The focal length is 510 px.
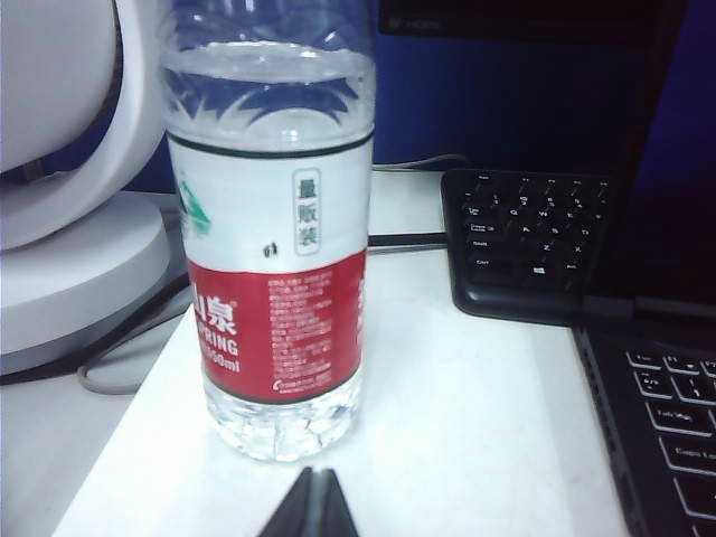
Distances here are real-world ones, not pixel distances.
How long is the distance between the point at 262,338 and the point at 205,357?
0.098 ft

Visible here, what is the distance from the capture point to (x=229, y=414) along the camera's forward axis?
0.182 m

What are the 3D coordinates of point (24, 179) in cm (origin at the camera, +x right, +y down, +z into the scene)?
(-23.4, -6.2, 34.7)

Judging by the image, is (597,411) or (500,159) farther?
(500,159)

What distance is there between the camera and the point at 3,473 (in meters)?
0.243

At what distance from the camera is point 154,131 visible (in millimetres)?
334

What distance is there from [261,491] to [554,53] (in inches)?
16.32

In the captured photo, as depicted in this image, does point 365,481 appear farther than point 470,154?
No

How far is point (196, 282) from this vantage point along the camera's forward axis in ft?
0.534

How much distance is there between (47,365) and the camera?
305 millimetres

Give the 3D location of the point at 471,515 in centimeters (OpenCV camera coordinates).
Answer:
(3.8, 8.9, 18.4)

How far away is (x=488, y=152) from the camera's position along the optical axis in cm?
49.3

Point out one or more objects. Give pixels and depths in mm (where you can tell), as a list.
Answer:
- white rounded appliance (68, 200): 320 mm
- white table (470, 425): 221 mm
- separate black keyboard (526, 241): 313 mm
- water bottle (267, 223)

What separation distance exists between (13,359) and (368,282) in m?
0.209

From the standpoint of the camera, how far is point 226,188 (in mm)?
139

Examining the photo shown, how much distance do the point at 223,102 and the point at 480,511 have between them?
162 millimetres

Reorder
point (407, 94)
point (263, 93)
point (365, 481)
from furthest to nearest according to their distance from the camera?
point (407, 94), point (365, 481), point (263, 93)

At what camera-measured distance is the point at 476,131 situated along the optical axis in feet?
1.584
